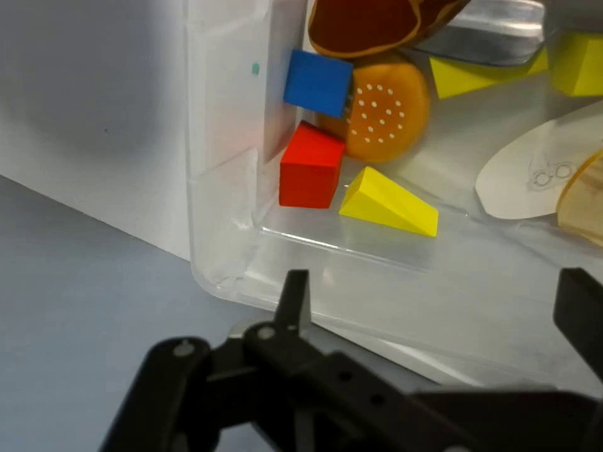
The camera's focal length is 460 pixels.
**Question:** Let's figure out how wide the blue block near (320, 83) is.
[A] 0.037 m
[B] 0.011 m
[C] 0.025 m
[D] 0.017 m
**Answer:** A

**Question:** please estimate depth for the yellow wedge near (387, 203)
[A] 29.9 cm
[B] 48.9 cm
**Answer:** A

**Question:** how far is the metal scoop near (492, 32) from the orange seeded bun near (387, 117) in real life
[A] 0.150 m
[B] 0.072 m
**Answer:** B

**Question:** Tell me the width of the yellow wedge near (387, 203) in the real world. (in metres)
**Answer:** 0.031 m

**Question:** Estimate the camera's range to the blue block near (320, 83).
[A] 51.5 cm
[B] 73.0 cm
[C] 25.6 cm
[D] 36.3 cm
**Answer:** C

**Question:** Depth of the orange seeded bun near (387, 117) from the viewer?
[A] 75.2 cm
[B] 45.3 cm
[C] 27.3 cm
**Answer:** C

